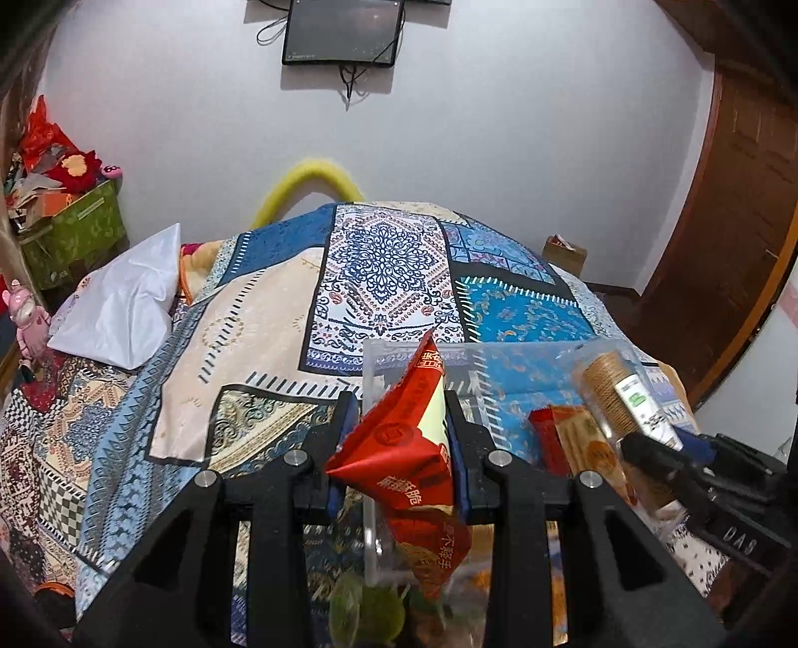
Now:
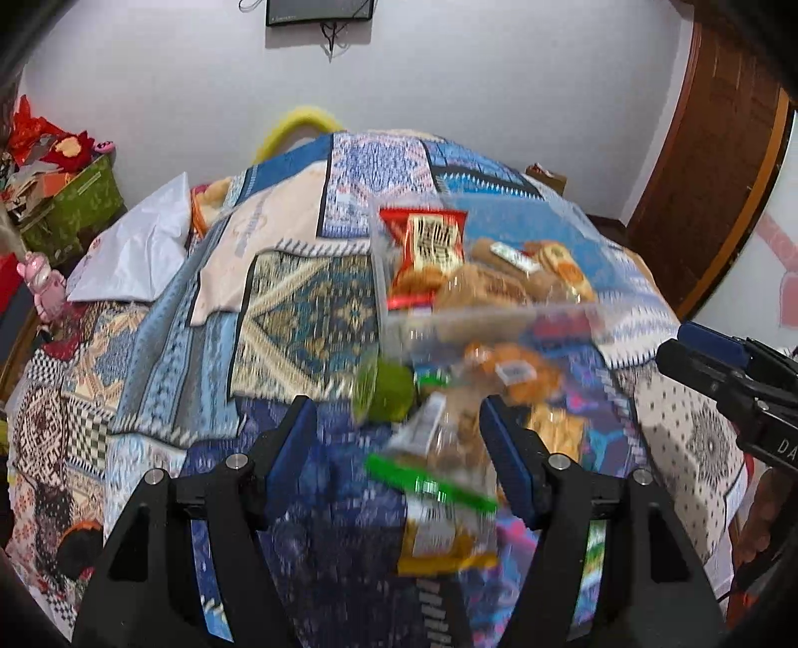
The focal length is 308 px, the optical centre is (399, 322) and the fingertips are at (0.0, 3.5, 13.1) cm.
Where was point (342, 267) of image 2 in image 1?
[328, 421]
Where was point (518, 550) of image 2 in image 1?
out of view
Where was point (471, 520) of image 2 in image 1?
out of view
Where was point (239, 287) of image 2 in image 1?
[200, 431]
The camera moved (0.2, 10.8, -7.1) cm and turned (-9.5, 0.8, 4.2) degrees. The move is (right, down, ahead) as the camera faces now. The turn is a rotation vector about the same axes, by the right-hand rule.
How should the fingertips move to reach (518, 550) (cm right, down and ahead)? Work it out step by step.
In image 1: out of view, so can't triangulate
Depth ≈ 14.9 cm
Right of the camera ≈ 7.8 cm
Down from the camera ≈ 15.0 cm
Offset = (right, down, depth) − fingertips = (7.8, 15.0, 14.9) − (0.0, 3.5, 13.1) = (7.8, 11.5, 1.8) cm
Is that point where the fingertips would close? no
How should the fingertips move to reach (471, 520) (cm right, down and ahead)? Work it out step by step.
In image 1: out of view, so can't triangulate
Depth ≈ 14.8 cm
Right of the camera ≈ 4.1 cm
Down from the camera ≈ 11.5 cm
Offset = (right, down, depth) − fingertips = (4.1, 11.5, 14.8) − (0.0, 3.5, 13.1) = (4.1, 8.0, 1.7) cm
Is that point where the fingertips would close? no
